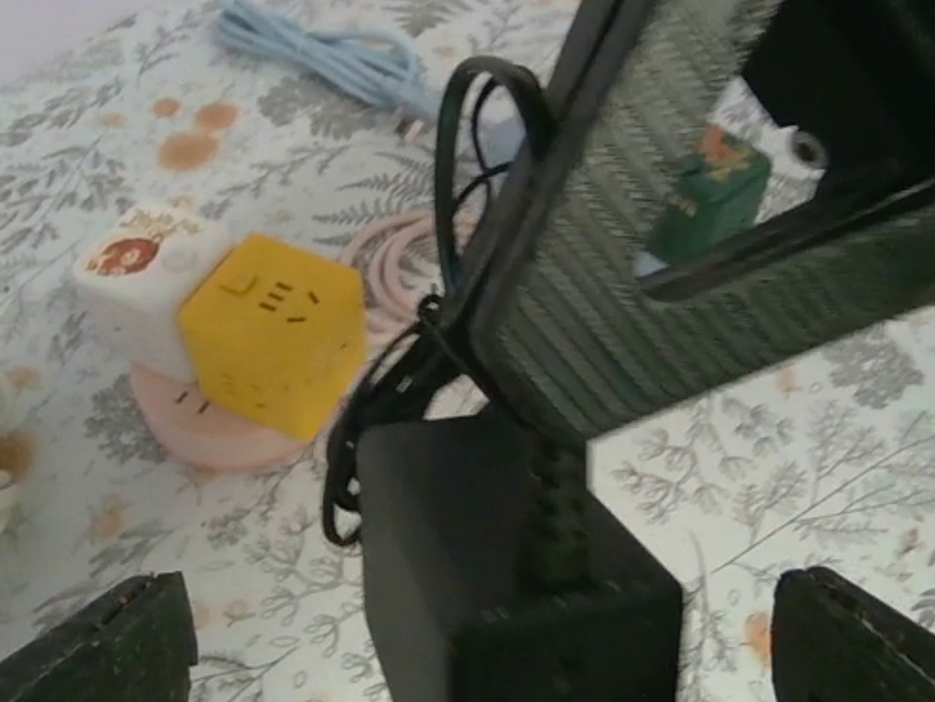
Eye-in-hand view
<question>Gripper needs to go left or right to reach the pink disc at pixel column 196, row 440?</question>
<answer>left</answer>
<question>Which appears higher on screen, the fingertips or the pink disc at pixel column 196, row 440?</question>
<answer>the pink disc at pixel column 196, row 440</answer>
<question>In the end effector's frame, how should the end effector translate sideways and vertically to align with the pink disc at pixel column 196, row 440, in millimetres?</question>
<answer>left: 127, then down: 137</answer>
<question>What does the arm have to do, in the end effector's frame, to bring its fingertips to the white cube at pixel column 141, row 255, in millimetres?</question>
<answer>left: 148, then down: 57, then forward: 267</answer>
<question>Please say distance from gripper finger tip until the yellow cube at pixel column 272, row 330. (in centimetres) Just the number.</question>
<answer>25.9</answer>
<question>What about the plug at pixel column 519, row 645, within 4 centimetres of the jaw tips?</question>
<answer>yes</answer>
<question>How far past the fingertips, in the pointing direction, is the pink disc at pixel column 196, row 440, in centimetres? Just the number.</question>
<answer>24.4</answer>
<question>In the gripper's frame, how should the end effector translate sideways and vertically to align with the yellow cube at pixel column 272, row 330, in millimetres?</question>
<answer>left: 84, then down: 76</answer>
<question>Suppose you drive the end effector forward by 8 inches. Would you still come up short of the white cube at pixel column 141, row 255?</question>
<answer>yes</answer>
